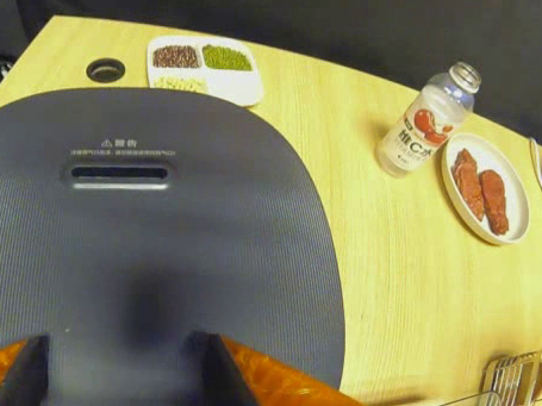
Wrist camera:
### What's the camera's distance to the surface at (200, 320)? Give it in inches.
6.3 in

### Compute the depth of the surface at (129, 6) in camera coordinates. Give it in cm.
54.5 cm

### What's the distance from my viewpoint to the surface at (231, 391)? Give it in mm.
116 mm

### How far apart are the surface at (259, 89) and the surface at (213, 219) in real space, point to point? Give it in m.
0.388 m

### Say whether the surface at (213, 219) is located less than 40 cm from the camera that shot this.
yes

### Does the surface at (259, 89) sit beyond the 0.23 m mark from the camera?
yes

